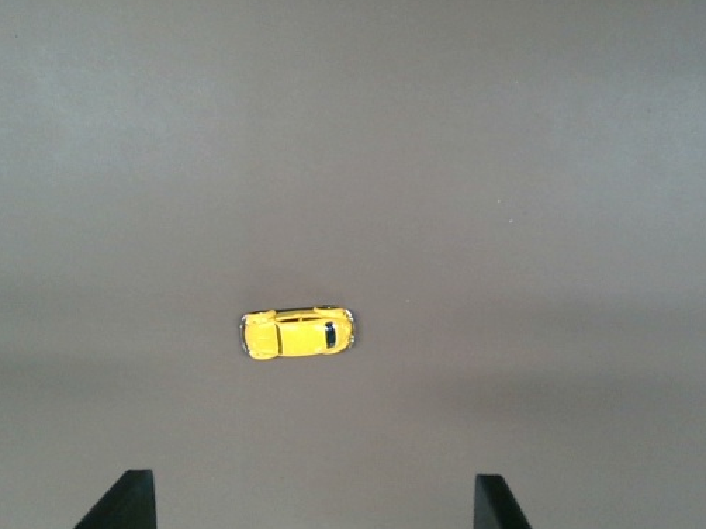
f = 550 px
Along the gripper's pointing direction, how far is the fingertip plane from the yellow beetle car at (x=312, y=331)? (Unit: inches) Roughly is fine. 14
does the gripper's pointing line pass within 0.7in of the yellow beetle car at (x=312, y=331)
Reply YES or NO. NO
